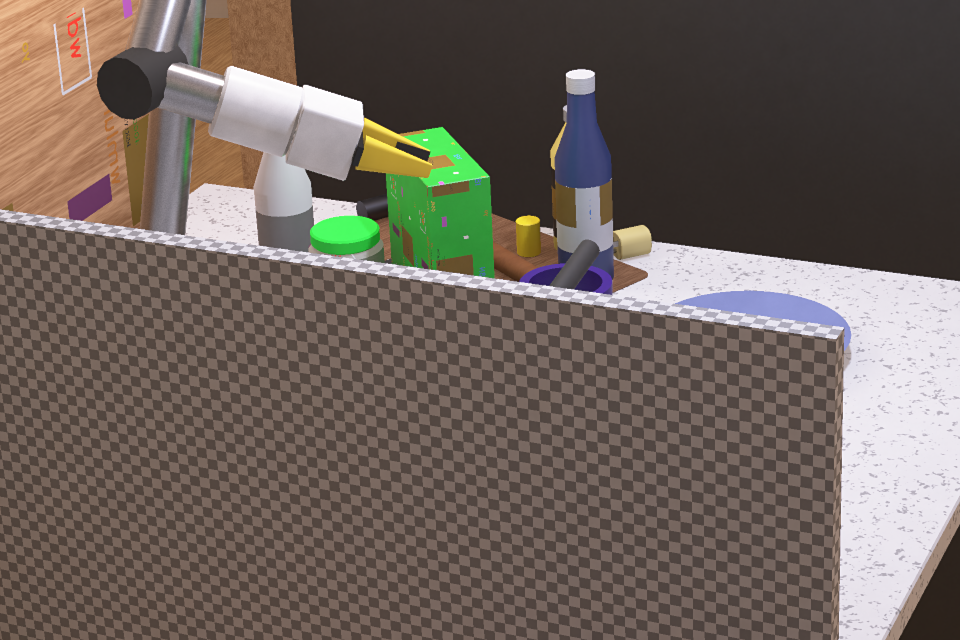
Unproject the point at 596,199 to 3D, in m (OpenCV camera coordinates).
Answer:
(0.123, -0.127, 2.644)

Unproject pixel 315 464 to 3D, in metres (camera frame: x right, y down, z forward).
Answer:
(-0.129, 0.113, 1.959)

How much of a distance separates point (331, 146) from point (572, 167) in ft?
1.376

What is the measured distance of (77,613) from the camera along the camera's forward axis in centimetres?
213.2

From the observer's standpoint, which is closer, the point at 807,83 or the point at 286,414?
the point at 286,414

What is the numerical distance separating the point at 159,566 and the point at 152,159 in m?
0.522

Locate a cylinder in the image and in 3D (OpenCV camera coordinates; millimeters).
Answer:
(528, 236), at (53, -92, 2754)

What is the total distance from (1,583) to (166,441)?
9.82 inches

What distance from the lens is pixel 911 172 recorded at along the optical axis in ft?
9.587

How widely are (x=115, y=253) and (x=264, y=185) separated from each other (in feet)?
2.133

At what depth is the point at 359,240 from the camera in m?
2.502

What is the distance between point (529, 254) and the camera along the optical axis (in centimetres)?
276.3

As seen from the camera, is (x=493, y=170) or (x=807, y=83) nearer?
(x=807, y=83)

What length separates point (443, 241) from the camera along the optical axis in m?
2.432

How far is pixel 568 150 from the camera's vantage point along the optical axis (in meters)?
2.630

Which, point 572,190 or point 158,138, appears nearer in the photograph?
point 158,138

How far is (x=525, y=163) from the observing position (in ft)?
10.272

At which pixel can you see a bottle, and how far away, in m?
(583, 176), 2.630 m

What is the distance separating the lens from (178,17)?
7.509 ft
